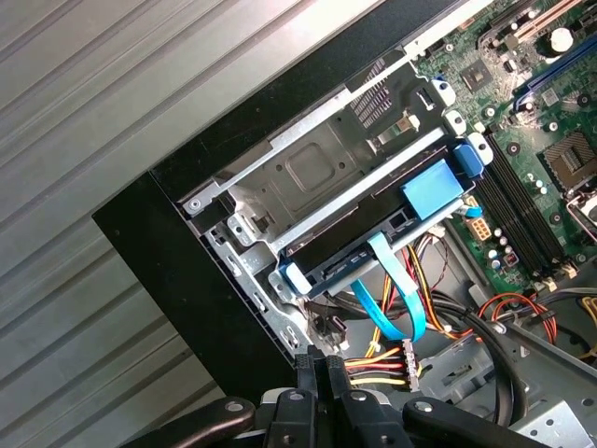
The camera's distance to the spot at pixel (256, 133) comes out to 16.7 centimeters.
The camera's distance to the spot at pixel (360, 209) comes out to 19.1 centimeters.
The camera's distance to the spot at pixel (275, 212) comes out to 33.9 centimeters.
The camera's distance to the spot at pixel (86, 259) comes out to 34.7 centimeters.
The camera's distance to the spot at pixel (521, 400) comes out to 23.7 centimeters.
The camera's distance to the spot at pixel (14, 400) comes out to 35.6 centimeters.
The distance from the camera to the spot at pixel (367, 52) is 16.5 centimeters.
